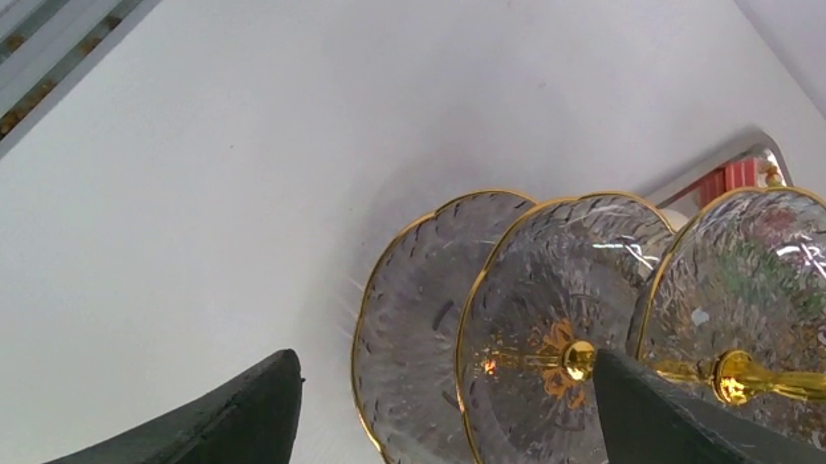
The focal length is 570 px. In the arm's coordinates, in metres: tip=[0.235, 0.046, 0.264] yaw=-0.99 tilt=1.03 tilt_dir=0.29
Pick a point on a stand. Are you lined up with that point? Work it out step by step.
Stand: pixel (565, 357)
Where the gripper would land if lowered vertically: (286, 350)
Offset right in the image ≈ 0.107 m
Offset up in the image ≈ -0.003 m
Image right, in the arm's axes = (cos(yaw), sin(yaw)) = (cos(-0.99), sin(-0.99)) = (0.549, -0.836)
Image up, in the arm's axes = (-sin(yaw), cos(yaw)) = (0.836, 0.549)
Move = offset right * image right + offset up * image up = 0.107 * (0.549, -0.836) + (-0.003) * (0.836, 0.549) = (0.056, -0.091) m
New position = tip + move = (0.235, 0.046) + (0.056, -0.091) = (0.291, -0.045) m
Distance to move = sqrt(0.056^2 + (-0.091)^2) = 0.107 m
Lined up (within 0.02 m)? 0.107 >= 0.02, so no
